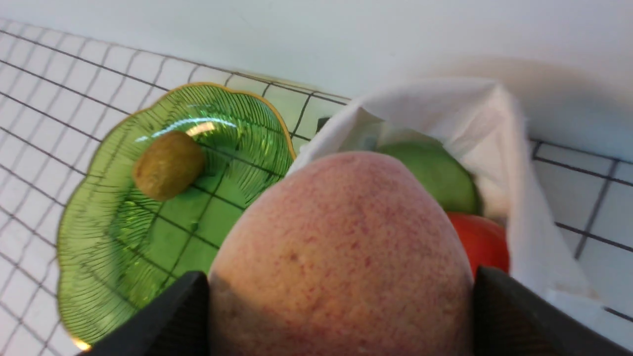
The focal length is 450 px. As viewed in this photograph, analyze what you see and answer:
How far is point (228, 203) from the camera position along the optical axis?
391 millimetres

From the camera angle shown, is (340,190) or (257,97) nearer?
(340,190)

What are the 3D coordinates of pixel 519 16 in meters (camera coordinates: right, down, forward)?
(0.085, -0.075, 0.199)

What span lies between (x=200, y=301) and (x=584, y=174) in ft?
0.901

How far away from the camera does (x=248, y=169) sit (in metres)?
0.390

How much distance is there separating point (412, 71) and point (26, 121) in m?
0.489

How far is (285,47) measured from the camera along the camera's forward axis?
0.337 m

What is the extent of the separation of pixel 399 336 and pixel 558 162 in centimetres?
26.0

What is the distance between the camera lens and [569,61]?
0.704 feet

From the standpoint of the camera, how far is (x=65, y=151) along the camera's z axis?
1.646 ft

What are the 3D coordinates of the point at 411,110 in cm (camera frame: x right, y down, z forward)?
(4.1, -3.6, 21.4)

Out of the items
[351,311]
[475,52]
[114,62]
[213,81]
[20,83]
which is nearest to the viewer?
[351,311]

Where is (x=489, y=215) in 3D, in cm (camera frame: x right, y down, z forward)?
(8.7, 1.6, 24.0)

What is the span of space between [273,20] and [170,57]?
0.223 m

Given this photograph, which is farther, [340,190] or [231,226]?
[231,226]

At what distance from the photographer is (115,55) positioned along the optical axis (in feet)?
1.699

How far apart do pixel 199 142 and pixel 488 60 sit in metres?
0.268

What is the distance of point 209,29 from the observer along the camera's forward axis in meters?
0.368

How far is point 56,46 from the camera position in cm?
56.9

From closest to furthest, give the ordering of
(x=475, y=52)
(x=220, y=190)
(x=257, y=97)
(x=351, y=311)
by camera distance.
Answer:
(x=351, y=311) < (x=475, y=52) < (x=257, y=97) < (x=220, y=190)

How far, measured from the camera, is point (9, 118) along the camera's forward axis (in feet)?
1.839

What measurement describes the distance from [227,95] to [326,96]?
0.278 ft
